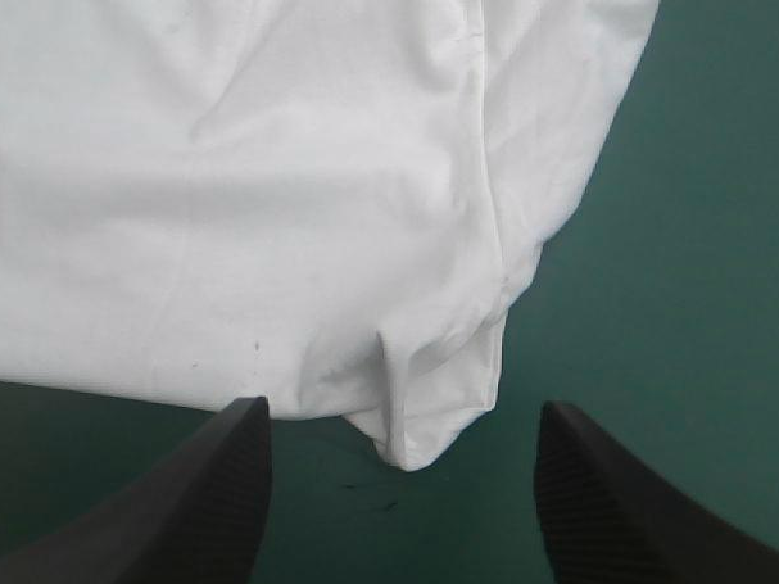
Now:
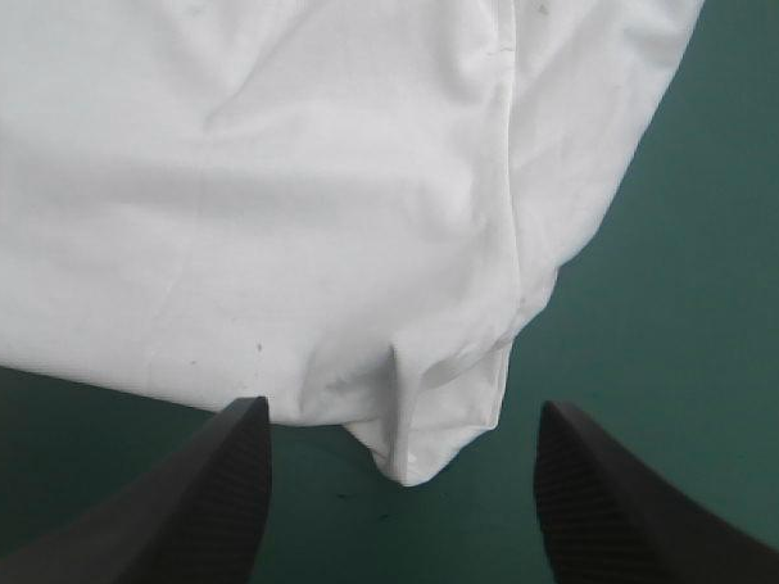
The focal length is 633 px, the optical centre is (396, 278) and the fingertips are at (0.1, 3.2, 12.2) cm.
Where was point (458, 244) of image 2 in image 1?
[440, 229]
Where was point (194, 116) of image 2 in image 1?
[179, 128]
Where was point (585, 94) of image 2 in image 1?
[556, 71]
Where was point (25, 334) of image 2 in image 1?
[33, 349]
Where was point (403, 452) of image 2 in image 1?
[400, 437]
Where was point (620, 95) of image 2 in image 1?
[591, 68]
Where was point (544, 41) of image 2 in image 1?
[512, 23]
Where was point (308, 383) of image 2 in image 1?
[304, 377]
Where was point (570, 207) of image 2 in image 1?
[547, 183]
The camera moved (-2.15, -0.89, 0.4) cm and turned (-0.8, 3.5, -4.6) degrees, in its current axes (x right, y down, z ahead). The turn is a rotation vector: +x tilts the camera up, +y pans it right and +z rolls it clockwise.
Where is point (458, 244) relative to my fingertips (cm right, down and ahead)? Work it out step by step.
In image 1: (440, 229)
Lens distortion: small
Corrected for the turn = (440, 229) rotated by (0.8, -3.5, 4.6) degrees = (405, 222)
Disparity in x = 405 - 458 = -53 px
Pixels from centre = 405 - 396 = 9 px
Depth = (focal length * move right - pixels from centre * move ahead) / disparity = (633 * (-2.15) - 9 * 0.4) / (-53) = (-1360.95 - 3.6) / (-53) = -1364.55 / (-53) = 25.7 cm
Right of the camera = (x - centre x) * depth / focal length = (458 - 396) * 25.7 / 633 = 2.5 cm
Down from the camera = (y - centre y) * depth / focal length = (244 - 278) * 25.7 / 633 = -1.4 cm
Offset = (right, down, depth) - fingertips = (2.5, -1.4, 25.7) - (0.1, 3.2, 12.2) = (2.4, -4.6, 13.5) cm
If I closed now, would that point be between the fingertips? no
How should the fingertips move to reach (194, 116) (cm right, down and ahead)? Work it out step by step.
In image 1: (179, 128)
Lens distortion: small
Corrected for the turn = (179, 128) rotated by (0.8, -3.5, 4.6) degrees = (148, 96)
Disparity in x = 148 - 194 = -46 px
Pixels from centre = 148 - 396 = -248 px
Depth = (focal length * move right - pixels from centre * move ahead) / disparity = (633 * (-2.15) - (-248) * 0.4) / (-46) = (-1360.95 - (-99.2)) / (-46) = -1261.75 / (-46) = 27.4 cm
Right of the camera = (x - centre x) * depth / focal length = (194 - 396) * 27.4 / 633 = -8.7 cm
Down from the camera = (y - centre y) * depth / focal length = (116 - 278) * 27.4 / 633 = -7.0 cm
Offset = (right, down, depth) - fingertips = (-8.7, -7.0, 27.4) - (0.1, 3.2, 12.2) = (-8.8, -10.2, 15.2) cm
If I closed now, would that point be between the fingertips? no
